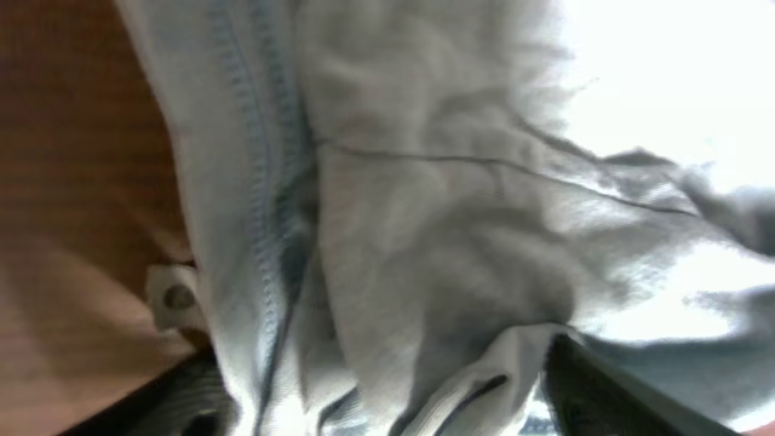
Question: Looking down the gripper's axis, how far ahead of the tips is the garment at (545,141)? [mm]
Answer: 25

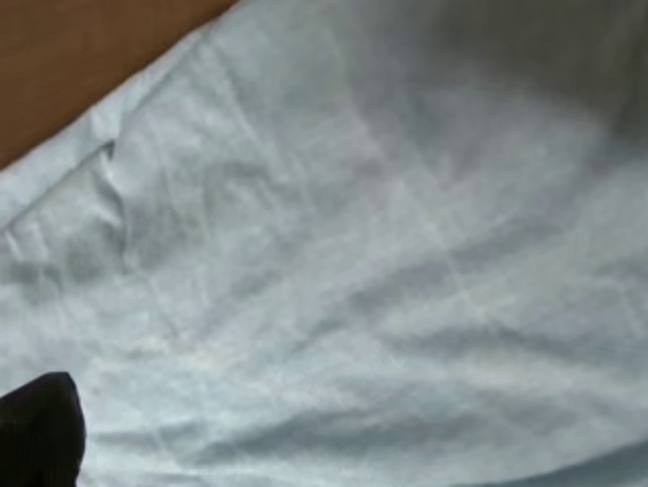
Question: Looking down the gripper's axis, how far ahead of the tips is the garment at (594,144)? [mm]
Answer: 103

